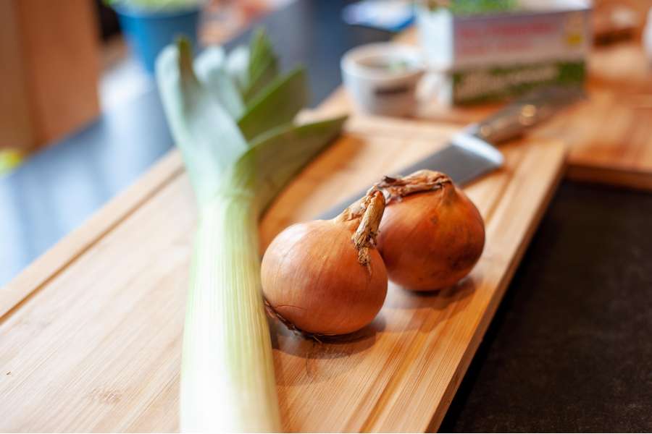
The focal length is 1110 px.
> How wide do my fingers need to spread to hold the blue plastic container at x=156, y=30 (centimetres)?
10.6 cm.
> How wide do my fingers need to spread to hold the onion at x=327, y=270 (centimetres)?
7.9 cm.
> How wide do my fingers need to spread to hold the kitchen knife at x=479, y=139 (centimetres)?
4.0 cm.
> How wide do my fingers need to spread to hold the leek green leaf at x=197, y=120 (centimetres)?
4.5 cm.
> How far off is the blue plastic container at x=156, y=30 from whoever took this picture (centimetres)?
157.8 cm.
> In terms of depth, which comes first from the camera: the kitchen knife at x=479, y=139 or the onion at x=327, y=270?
The onion.
